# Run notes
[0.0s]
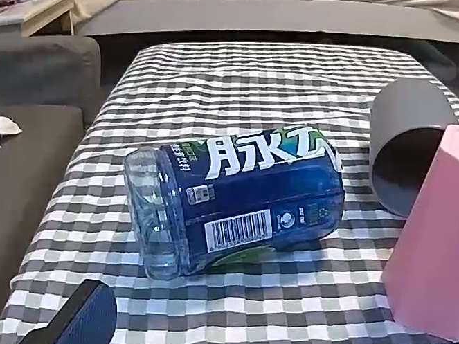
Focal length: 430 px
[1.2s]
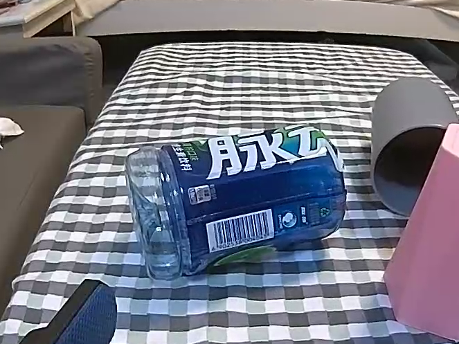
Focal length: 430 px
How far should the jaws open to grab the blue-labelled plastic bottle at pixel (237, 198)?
6.2cm

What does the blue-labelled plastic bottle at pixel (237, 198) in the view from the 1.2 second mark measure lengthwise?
11.0cm

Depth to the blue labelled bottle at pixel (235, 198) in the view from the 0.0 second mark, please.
20.3cm

